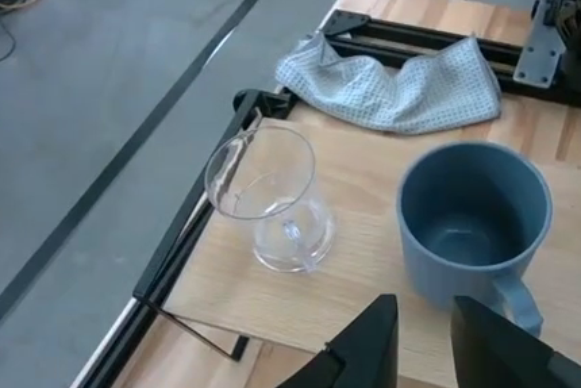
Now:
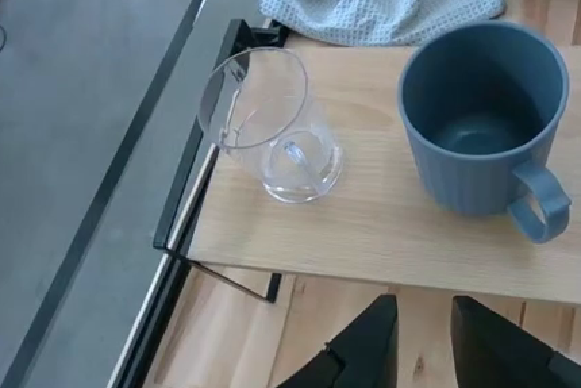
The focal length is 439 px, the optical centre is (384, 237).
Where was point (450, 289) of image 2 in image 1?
[419, 381]
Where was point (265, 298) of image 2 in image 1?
[230, 355]
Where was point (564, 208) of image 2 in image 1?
[536, 326]
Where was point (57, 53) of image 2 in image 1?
[62, 71]
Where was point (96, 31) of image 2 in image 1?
[106, 58]
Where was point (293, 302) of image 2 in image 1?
[258, 363]
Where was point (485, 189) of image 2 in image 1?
[466, 293]
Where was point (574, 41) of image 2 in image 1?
[558, 155]
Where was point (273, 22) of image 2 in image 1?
[285, 89]
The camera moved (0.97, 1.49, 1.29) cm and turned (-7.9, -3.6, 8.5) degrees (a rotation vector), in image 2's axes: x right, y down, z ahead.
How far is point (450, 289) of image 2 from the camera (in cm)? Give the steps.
Match in image 1: (419, 381)
Lens distortion: small
Without the rotation = (419, 381) rotated by (7.9, 3.6, -8.5) degrees = (461, 309)
Disparity in y = 309 - 289 = 20 px
Pixels from centre = 309 - 237 = 72 px
Depth = (focal length × move down - pixels from centre × move ahead) / disparity = (439 × 1.49 - 72 × 1.29) / 20 = (654.11 - 92.88) / 20 = 561.23 / 20 = 28.1 cm
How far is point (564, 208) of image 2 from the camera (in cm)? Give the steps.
Match in image 1: (536, 326)
Lens distortion: small
Without the rotation = (536, 326) rotated by (7.9, 3.6, -8.5) degrees = (572, 240)
Disparity in y = 240 - 208 = 32 px
Pixels from centre = 240 - 237 = 3 px
Depth = (focal length × move down - pixels from centre × move ahead) / disparity = (439 × 1.49 - 3 × 1.29) / 32 = (654.11 - 3.87) / 32 = 650.24 / 32 = 20.3 cm
